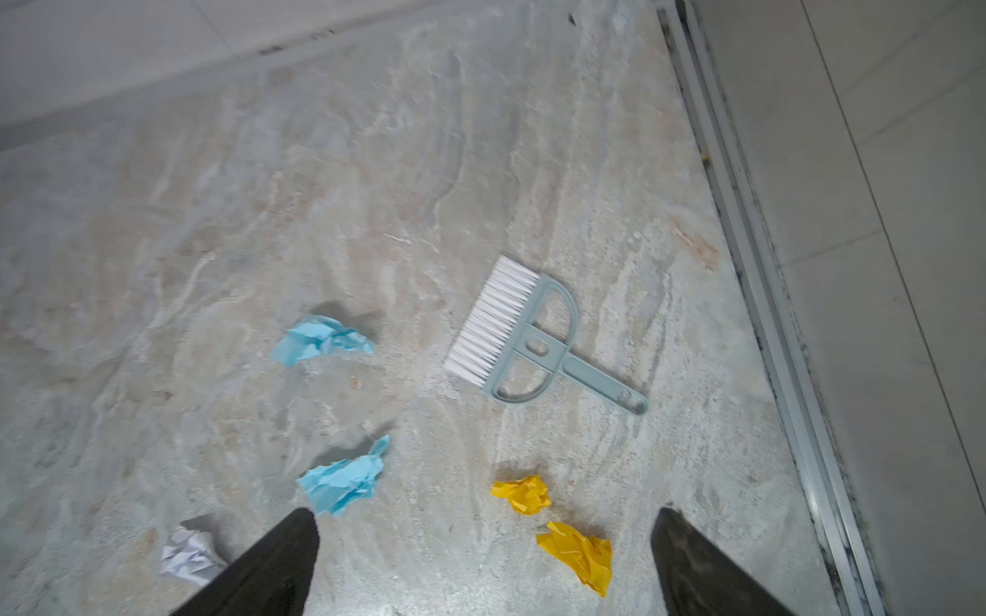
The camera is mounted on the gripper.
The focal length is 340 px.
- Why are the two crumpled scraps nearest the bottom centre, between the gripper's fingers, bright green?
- They aren't green; those two scraps are yellow.
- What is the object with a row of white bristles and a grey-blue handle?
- It is a small hand brush.
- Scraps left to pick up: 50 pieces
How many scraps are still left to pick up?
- 50 pieces
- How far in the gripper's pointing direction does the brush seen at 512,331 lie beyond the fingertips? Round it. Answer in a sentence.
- The fingertips would come level with the brush seen at 512,331 after a forward move of 20 cm.
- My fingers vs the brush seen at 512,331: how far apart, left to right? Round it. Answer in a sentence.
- To line the gripper up with the brush seen at 512,331, it needs to move 3 cm right.
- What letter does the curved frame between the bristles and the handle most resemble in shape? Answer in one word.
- D
